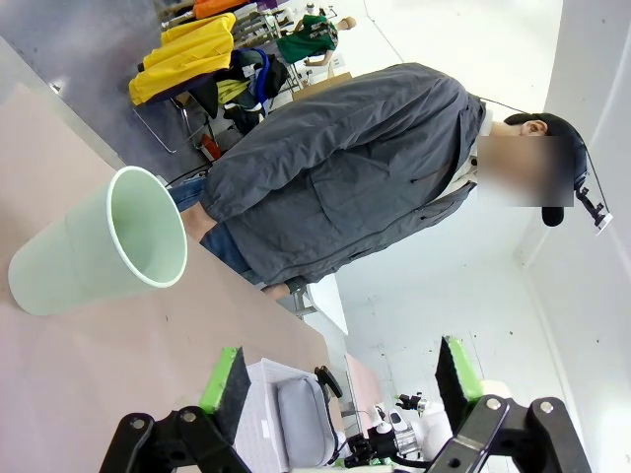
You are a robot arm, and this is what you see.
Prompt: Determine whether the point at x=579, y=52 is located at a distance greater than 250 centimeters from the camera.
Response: no

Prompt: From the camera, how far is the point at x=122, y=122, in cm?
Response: 167.0 centimeters

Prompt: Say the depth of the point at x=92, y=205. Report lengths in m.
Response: 0.190 meters

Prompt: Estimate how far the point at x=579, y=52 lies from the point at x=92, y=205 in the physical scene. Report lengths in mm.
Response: 2277 millimeters

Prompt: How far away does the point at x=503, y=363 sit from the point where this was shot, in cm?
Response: 299.8 centimeters

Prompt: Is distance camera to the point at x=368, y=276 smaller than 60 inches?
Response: no

